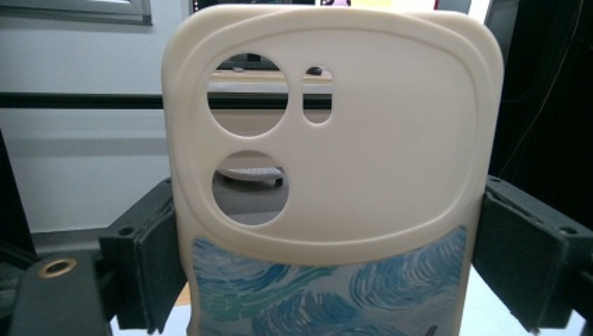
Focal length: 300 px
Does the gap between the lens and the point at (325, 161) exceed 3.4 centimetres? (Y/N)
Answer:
Y.
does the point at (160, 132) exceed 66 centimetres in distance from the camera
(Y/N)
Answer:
Y.
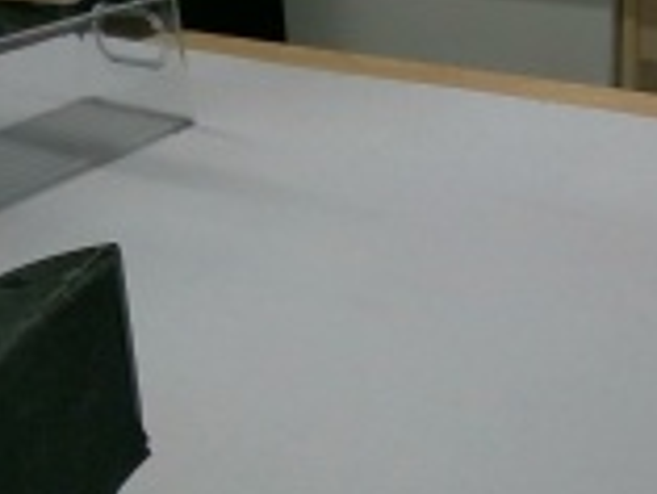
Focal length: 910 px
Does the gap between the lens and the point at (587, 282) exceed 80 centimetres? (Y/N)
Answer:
N.
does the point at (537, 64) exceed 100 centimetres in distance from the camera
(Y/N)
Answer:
Y.
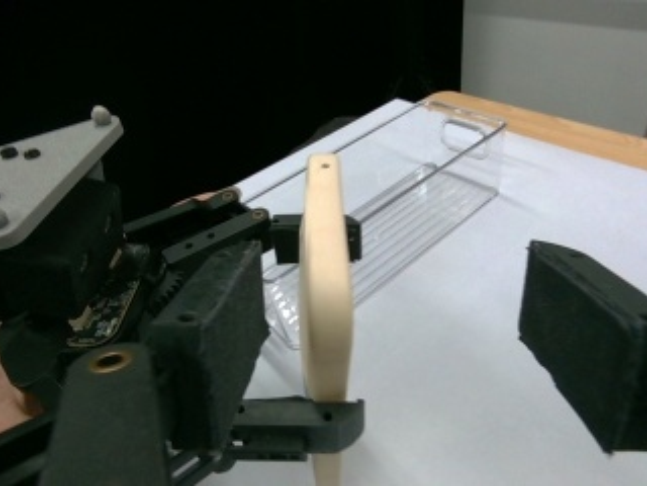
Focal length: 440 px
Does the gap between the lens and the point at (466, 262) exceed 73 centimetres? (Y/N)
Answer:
N.
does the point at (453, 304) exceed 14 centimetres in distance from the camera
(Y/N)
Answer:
Y.
